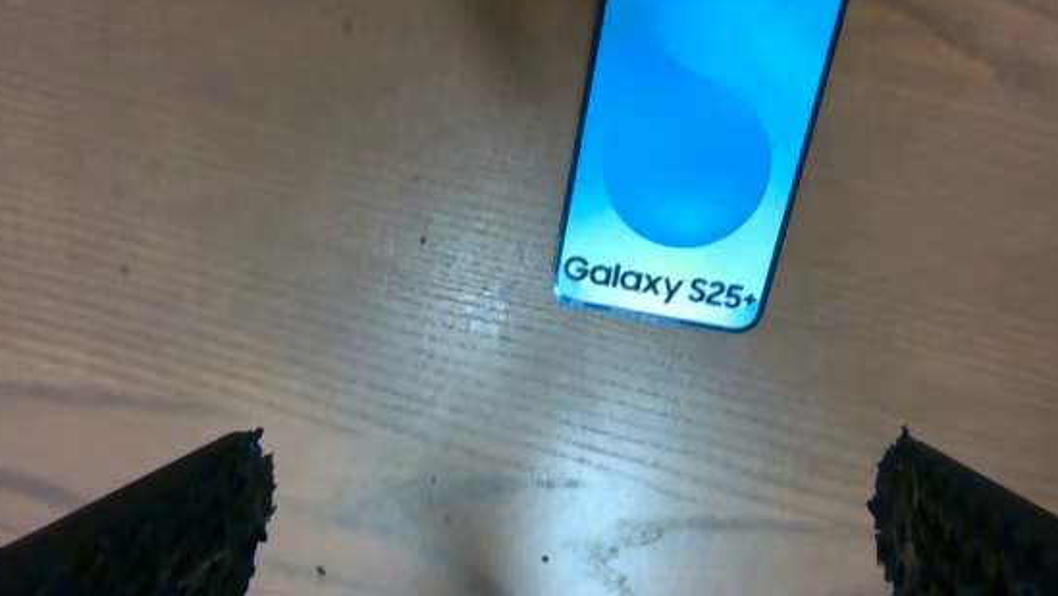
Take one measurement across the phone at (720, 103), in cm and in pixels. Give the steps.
Physical span ≈ 7.4 cm
Edges: (587, 81), (813, 119)
Span in the image = √((813 - 587)² + (119 - 81)²) = 229 px
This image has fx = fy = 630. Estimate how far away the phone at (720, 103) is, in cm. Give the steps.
Distance = focal length × physical span / span in the image = 630 × 7.4 / 229 = 20.4 cm
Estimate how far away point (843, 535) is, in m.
0.26
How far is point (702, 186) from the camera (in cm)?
20.8
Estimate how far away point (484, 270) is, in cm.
22.7
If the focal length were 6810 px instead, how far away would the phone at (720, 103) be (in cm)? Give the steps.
Distance = focal length × physical span / span in the image = 6810 × 7.4 / 229 = 220.1 cm
